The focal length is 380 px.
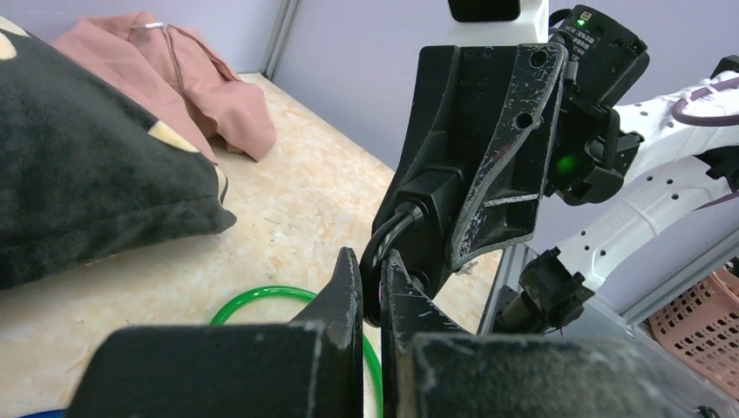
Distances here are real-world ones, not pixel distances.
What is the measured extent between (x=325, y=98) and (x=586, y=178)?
75.4cm

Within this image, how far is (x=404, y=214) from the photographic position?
5.82 inches

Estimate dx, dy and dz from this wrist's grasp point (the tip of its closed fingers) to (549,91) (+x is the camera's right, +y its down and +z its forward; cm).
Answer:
(8.3, -7.5, 2.9)

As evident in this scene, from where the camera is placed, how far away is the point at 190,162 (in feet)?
1.21

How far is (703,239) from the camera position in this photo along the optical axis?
0.69 m

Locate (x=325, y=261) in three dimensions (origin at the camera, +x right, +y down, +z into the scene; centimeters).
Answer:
(-7.0, 7.3, 52.7)

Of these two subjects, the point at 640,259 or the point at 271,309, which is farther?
the point at 640,259

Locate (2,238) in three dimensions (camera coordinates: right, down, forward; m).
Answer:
(-0.237, 0.018, 0.237)

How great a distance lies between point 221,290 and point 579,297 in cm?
44.9

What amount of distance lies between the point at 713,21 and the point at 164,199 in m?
0.82

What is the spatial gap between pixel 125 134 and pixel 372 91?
0.64 meters

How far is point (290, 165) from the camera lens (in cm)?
66.9

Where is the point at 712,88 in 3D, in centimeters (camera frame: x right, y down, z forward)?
(31.6, -11.3, 34.9)

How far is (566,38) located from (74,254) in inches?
15.11

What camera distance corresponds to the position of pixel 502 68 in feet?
0.66

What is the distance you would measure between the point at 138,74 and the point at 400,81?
525mm

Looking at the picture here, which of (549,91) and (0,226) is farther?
(0,226)

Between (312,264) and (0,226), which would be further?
(312,264)

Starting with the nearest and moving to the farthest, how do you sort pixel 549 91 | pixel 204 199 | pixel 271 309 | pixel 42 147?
pixel 549 91 → pixel 42 147 → pixel 204 199 → pixel 271 309

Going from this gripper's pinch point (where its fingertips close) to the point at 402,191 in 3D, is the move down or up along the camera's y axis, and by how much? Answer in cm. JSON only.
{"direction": "up", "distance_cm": 2.7}

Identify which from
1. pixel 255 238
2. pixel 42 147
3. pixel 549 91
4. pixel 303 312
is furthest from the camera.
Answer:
pixel 255 238

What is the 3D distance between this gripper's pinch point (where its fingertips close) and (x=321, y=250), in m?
0.40

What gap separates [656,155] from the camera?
0.33 m

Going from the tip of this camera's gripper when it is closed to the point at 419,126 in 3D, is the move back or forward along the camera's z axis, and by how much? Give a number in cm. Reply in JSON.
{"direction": "forward", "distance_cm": 5.2}

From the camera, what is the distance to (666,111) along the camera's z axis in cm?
33.7

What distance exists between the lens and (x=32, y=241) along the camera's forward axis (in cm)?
25.2

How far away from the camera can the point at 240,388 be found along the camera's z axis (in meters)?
0.03
